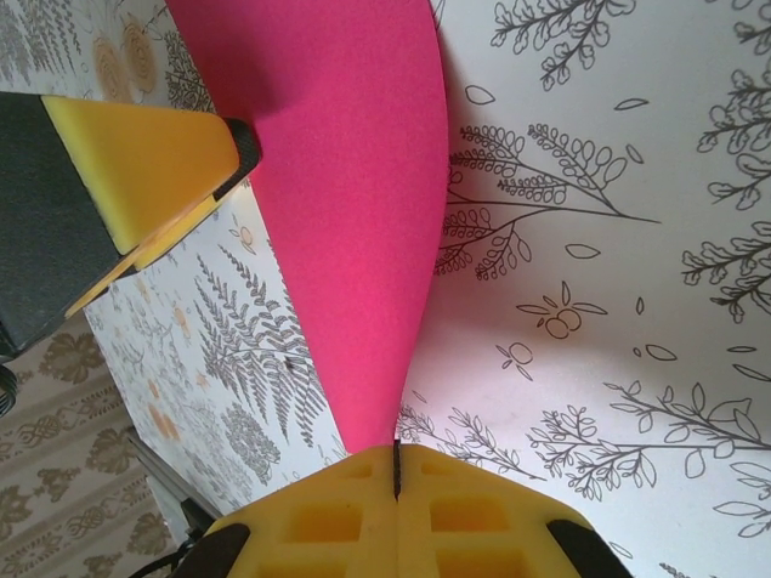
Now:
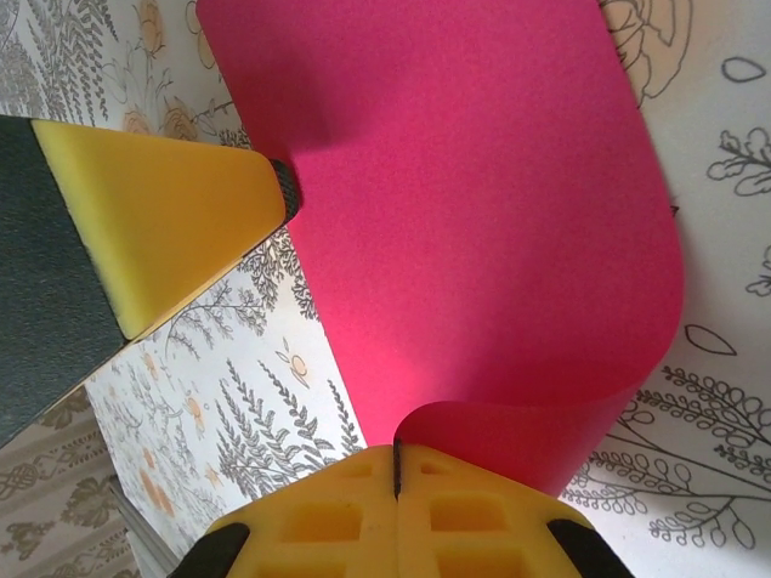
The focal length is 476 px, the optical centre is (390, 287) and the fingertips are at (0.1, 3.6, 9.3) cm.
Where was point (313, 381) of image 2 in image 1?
[258, 247]
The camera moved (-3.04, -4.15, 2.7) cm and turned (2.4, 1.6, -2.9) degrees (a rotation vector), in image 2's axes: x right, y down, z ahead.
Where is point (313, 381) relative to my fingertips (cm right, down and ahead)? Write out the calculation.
In image 1: (258, 247)
Lens distortion: small
Corrected for the turn = (258, 247) rotated by (-2.4, -1.6, 2.9) degrees = (246, 260)
Disparity in y = 260 − 381 = -121 px
Pixels from centre = 260 − 287 = -27 px
Depth = (focal length × move down − pixels from centre × move ahead) ÷ disparity = (476 × (-4.15) − (-27) × 2.7) ÷ (-121) = (-1975.4 − (-72.9)) ÷ (-121) = -1902.5 ÷ (-121) = 15.7 cm
Right of the camera = (x − centre x) × depth ÷ focal length = (313 − 390) × 15.7 ÷ 476 = -2.5 cm
Down from the camera = (y − centre y) × depth ÷ focal length = (381 − 287) × 15.7 ÷ 476 = 3.1 cm
Offset = (right, down, depth) − fingertips = (-2.5, 3.1, 15.7) − (0.1, 3.6, 9.3) = (-2.6, -0.5, 6.4) cm
Between the fingers? no
